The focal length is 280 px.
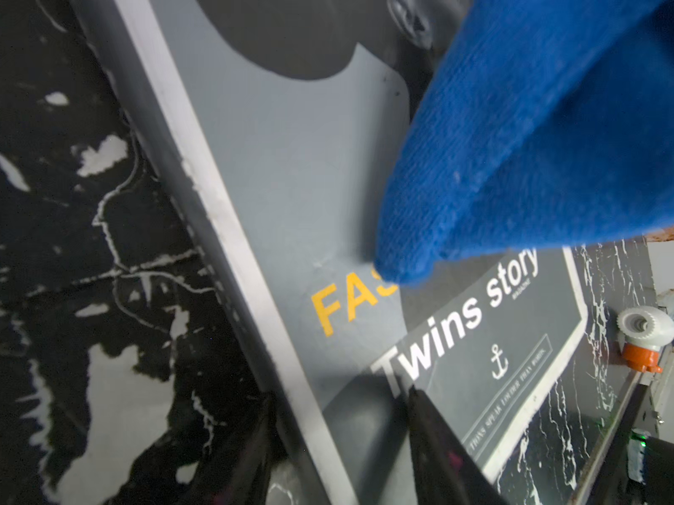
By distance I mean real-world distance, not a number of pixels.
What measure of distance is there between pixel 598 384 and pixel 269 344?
346 mm

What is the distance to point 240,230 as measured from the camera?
0.077 metres

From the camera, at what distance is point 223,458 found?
6.7 cm

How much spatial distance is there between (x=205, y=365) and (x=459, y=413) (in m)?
0.102

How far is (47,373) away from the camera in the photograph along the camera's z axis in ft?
0.245

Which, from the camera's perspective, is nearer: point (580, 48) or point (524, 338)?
point (580, 48)

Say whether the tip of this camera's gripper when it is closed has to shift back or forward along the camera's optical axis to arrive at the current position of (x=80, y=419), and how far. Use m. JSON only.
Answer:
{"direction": "back", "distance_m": 0.019}

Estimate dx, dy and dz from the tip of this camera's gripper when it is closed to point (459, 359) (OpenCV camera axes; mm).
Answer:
(50, -5, 26)

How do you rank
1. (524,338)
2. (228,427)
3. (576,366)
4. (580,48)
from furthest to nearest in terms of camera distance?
1. (576,366)
2. (524,338)
3. (228,427)
4. (580,48)

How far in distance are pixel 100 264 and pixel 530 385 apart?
0.654ft

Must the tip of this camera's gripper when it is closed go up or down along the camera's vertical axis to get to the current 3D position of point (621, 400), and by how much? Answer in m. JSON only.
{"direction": "down", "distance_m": 0.104}

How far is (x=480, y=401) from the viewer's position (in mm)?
127

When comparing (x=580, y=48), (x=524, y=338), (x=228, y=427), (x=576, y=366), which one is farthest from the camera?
(x=576, y=366)

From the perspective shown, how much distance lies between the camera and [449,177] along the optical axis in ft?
0.283

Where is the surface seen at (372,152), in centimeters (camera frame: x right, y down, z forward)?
(1.3, -3.3, 9.9)

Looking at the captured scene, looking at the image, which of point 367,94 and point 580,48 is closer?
point 580,48

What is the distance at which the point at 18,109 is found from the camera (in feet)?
0.243

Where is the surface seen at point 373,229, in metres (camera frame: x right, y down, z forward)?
(0.013, -0.008, 0.099)

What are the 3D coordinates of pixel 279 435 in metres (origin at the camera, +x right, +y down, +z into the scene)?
(-0.016, 0.047, 0.079)

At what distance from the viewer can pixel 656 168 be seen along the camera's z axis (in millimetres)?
67

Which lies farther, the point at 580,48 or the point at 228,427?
the point at 228,427

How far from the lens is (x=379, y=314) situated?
10.0cm

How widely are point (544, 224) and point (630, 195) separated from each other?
0.019 metres

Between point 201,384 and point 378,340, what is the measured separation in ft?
0.194

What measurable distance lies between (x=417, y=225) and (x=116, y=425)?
101 mm

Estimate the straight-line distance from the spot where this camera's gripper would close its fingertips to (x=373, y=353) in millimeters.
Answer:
19

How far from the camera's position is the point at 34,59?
0.076 m
